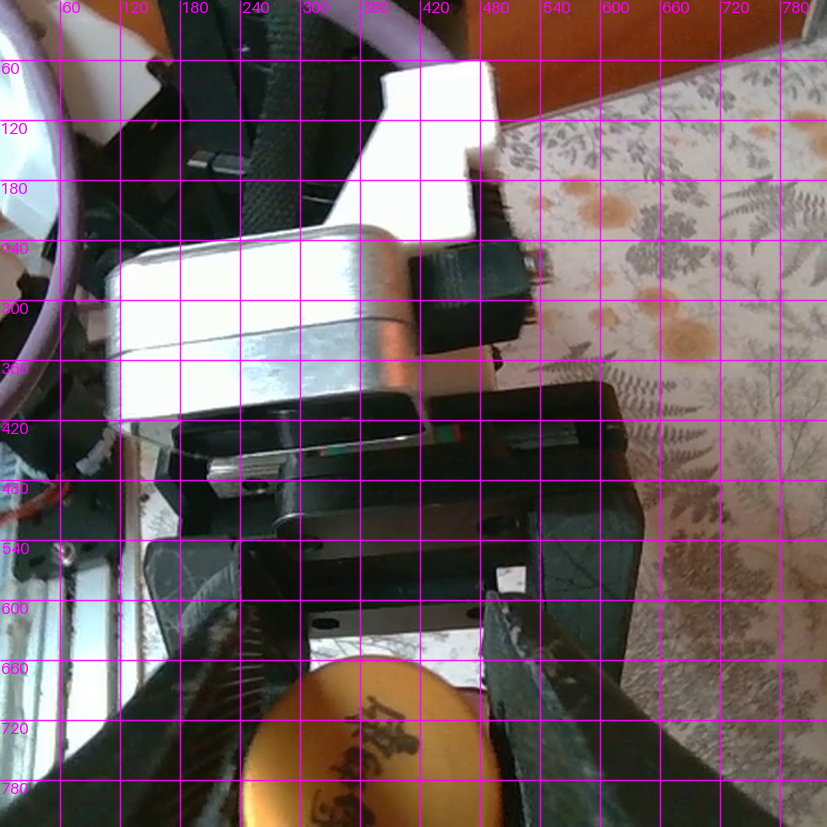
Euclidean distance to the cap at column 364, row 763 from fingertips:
20 millimeters.
